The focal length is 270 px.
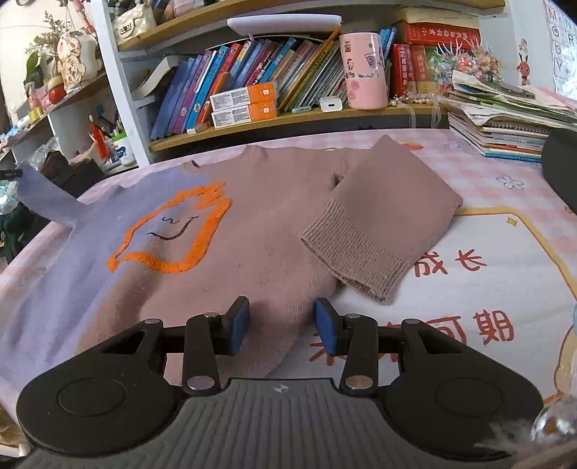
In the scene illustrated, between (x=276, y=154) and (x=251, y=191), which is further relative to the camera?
(x=276, y=154)

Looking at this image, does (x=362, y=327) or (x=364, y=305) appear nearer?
(x=362, y=327)

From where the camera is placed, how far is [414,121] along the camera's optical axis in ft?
1.550

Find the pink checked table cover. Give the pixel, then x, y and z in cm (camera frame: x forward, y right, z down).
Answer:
(505, 180), at (25.8, 30.2, -8.0)

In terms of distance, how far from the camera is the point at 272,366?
0.127m

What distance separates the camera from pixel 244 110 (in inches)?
21.47

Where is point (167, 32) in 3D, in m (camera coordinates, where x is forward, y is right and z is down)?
(0.458, -0.266, -0.496)

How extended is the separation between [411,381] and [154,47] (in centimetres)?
83.7

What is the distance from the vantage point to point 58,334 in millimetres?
166

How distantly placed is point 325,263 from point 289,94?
0.513m

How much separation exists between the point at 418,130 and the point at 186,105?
1.820 feet

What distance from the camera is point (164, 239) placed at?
270mm

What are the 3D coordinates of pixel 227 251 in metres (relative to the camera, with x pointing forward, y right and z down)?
(0.204, -0.040, 0.009)

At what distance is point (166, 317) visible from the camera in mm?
159

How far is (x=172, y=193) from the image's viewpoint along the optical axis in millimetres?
372

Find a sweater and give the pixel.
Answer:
(230, 231)

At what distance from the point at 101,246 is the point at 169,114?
0.479 meters

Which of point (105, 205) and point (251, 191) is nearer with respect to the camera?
point (251, 191)

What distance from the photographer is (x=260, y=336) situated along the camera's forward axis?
13.8cm
